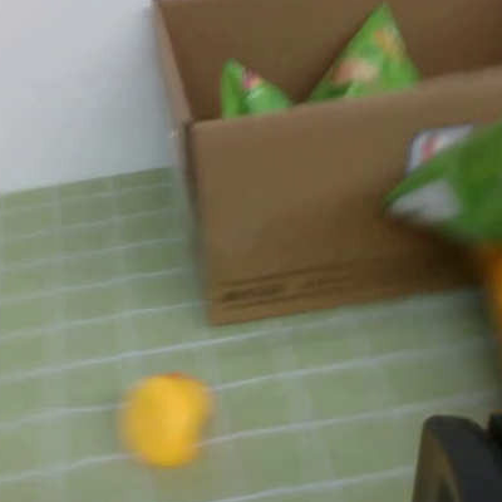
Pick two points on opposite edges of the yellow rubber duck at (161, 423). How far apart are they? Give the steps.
Physical span ≈ 5.1 cm
Endpoints: (148, 463), (179, 374)
Span in pixels = √((179 - 148)² + (463 - 374)²) = 94 px
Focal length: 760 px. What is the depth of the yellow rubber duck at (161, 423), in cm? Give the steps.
Distance from the camera = focal length · physical span / span in pixels = 760 · 5.1 / 94 = 41.2 cm
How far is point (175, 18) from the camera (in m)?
0.570
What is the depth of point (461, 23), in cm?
60.5
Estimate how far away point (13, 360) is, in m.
0.501
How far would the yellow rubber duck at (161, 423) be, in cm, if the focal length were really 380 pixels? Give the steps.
Distance from the camera = focal length · physical span / span in pixels = 380 · 5.1 / 94 = 20.6 cm
